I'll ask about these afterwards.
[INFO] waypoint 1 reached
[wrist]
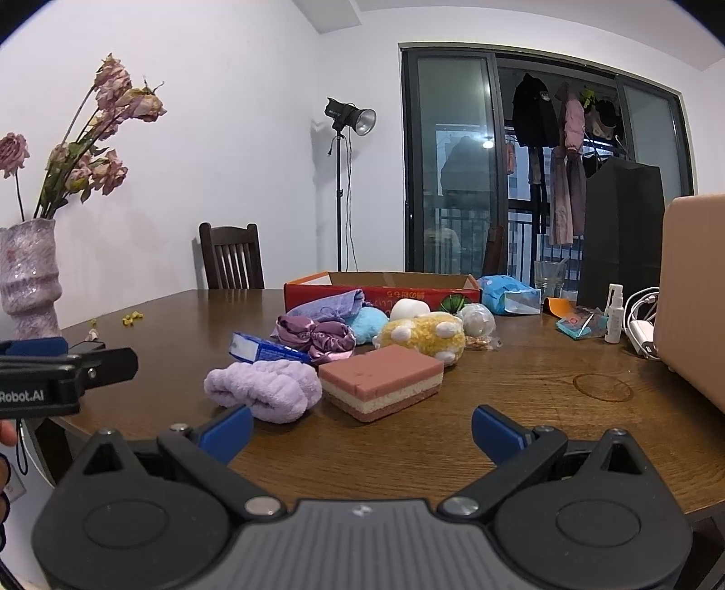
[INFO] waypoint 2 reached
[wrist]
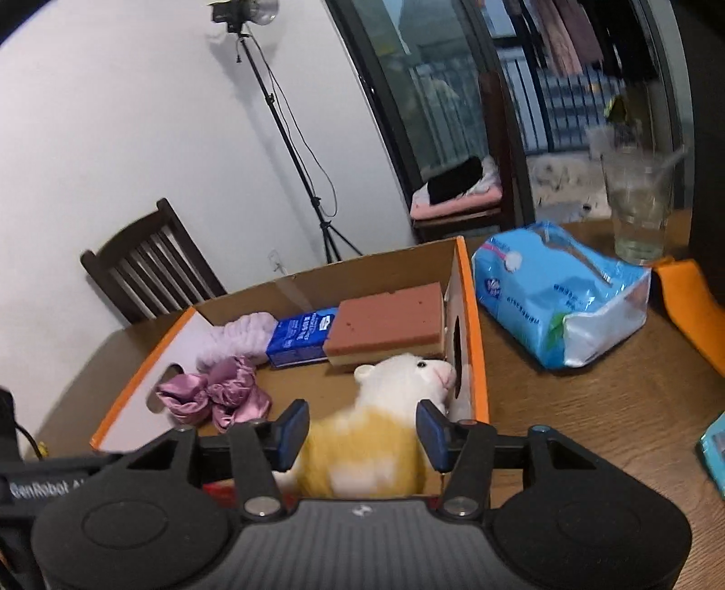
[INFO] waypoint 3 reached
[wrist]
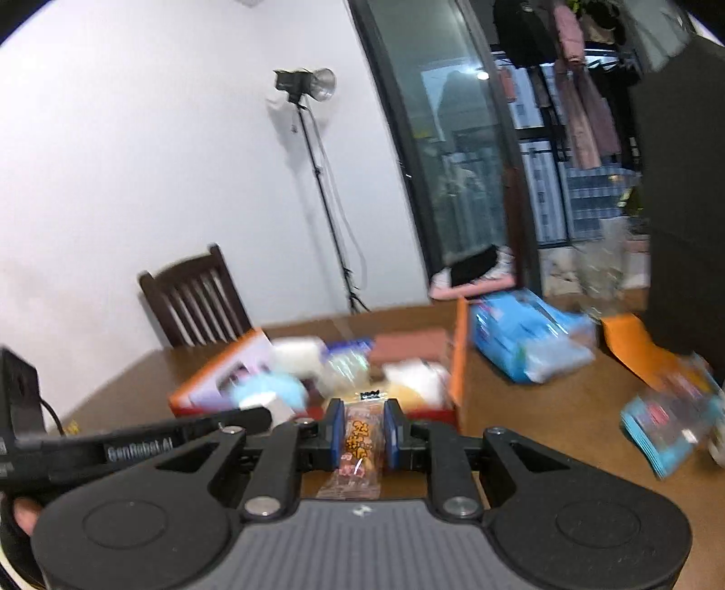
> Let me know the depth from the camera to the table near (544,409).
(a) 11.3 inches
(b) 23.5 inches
a
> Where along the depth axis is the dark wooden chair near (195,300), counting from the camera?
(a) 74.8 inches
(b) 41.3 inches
b
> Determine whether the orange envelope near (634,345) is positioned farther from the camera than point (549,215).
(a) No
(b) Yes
a
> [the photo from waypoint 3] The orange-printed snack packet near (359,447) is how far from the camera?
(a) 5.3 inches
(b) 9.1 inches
a
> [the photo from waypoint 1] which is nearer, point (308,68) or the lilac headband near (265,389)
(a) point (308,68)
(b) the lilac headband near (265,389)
b
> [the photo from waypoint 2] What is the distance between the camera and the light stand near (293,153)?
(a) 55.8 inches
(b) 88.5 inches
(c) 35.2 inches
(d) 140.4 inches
a
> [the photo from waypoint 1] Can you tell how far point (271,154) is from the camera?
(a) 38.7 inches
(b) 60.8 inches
b
